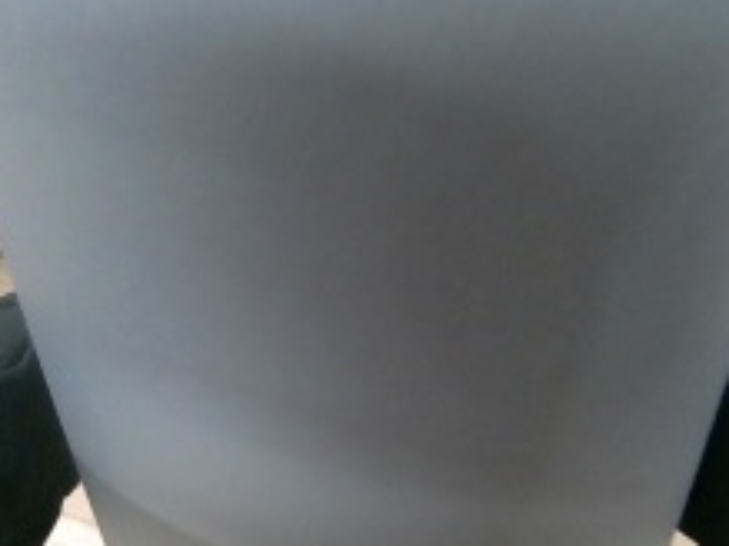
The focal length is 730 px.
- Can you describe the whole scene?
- A smooth, plain grey surface blocks most of the view, and its sides slant inward toward the bottom. Soft, darker shading covers its middle. Dark shapes and small pale patches peek out at the lower left and right.
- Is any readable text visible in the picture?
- No, none is visible.
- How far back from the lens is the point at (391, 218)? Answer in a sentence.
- In camera coordinates, the point at (391, 218) has a depth of 4.3 cm.
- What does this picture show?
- It shows a blurry close-up of a plain grey surface that fills most of the view, with dark shapes at the lower left and right edges.
